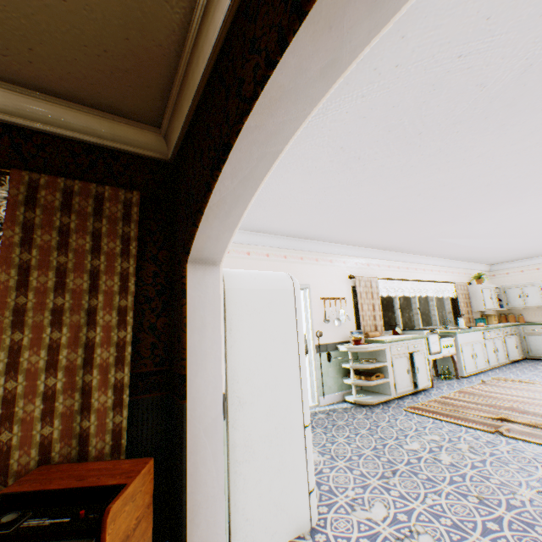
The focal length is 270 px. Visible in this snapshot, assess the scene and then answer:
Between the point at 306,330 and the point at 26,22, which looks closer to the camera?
the point at 26,22

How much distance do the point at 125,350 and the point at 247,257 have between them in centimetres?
319

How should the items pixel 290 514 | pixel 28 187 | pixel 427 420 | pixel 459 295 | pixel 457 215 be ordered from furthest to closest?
pixel 459 295, pixel 457 215, pixel 427 420, pixel 290 514, pixel 28 187

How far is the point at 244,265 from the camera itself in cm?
481

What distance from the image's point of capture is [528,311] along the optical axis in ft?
29.8

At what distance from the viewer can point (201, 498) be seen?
1.67 m

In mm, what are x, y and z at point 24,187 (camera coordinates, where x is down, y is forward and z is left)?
(-529, 1718, 1559)

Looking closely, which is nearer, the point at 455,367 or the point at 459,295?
the point at 455,367

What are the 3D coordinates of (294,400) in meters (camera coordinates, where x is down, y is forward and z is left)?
(1.07, 2.23, -0.19)

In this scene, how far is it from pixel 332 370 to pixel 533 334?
755 centimetres

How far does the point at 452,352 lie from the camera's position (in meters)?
6.56

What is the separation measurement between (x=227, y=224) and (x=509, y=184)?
4.00 m

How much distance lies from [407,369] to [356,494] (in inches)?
141

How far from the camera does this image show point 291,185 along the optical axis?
331 cm

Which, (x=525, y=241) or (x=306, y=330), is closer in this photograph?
(x=306, y=330)

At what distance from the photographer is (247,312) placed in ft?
7.11

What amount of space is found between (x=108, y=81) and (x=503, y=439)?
5418 mm

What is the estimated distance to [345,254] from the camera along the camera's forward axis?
618 cm

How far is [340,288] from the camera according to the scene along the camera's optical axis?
5.93m

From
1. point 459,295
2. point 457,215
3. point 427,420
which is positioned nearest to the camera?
point 427,420

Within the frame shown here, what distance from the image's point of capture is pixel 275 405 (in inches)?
84.3

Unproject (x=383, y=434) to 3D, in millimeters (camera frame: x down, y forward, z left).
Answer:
(2227, 3684, -1525)

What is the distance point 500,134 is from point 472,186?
1.18 m
